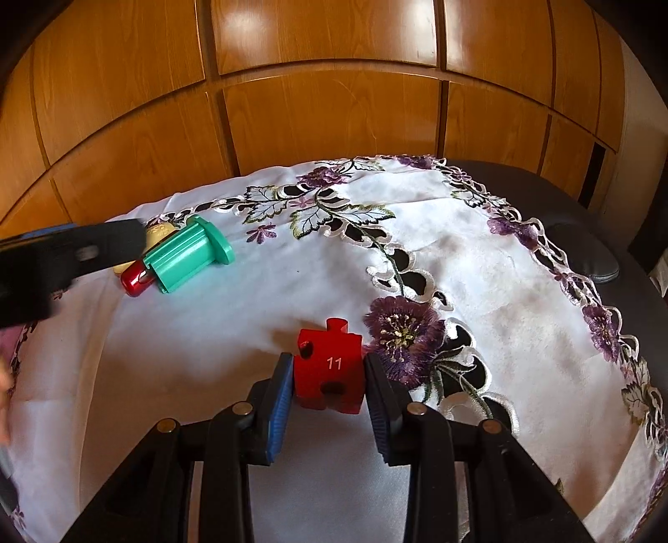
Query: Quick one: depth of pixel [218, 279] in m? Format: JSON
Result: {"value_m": 0.182}
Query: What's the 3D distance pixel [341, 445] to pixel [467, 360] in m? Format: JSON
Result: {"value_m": 0.076}
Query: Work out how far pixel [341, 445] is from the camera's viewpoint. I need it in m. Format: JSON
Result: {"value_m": 0.100}
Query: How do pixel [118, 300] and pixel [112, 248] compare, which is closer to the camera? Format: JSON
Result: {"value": "pixel [112, 248]"}
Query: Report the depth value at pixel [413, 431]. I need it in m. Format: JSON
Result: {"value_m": 0.071}
